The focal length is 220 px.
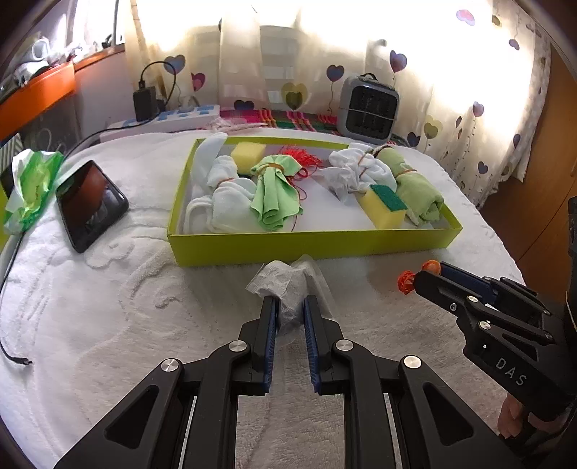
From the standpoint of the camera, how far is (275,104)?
44.2 centimetres

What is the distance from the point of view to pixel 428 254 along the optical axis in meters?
0.201

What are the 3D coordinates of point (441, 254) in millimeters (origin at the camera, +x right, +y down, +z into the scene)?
(171, 10, 205)

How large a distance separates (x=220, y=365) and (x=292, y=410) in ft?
0.238

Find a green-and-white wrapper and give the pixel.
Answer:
[29,188]

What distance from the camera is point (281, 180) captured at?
0.582ft

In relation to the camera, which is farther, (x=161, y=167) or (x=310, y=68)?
(x=310, y=68)

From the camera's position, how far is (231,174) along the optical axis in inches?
6.80

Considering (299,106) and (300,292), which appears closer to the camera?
(300,292)

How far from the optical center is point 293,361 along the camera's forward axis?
4.91 inches

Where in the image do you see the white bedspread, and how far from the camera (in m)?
(108,307), 0.121 m

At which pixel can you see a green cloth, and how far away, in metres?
(276, 195), 0.162 metres

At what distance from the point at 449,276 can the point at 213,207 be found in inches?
7.30

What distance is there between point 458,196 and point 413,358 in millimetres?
394

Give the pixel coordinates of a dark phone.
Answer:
(90, 206)

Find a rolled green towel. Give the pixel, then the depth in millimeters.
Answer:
[418,191], 201 millimeters

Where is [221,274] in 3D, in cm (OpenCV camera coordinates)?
(-4.9, 2.1, 15.7)

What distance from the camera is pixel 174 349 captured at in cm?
11.6

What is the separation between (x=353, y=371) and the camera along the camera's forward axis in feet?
0.205

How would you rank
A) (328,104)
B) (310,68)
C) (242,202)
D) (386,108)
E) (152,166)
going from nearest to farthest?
(242,202), (152,166), (386,108), (310,68), (328,104)

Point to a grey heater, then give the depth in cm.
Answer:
(368, 108), 33.9 cm

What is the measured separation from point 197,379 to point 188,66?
507 mm

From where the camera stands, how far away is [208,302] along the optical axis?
0.142 meters
